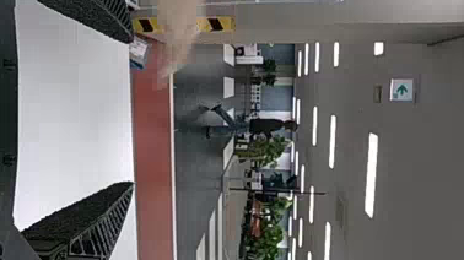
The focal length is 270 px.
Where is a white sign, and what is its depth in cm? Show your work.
Location: (402, 85)
Edge pixels: (402, 79), (402, 101)
Apparent span = 101 - 79 = 22 px
Actual span: about 23.4 cm
Distance from the camera = focal length * actual span / apparent span = 270 * 23.4 / 22 = 287.2 cm
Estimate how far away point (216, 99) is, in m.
5.781
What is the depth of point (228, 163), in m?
7.450
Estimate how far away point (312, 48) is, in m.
9.291
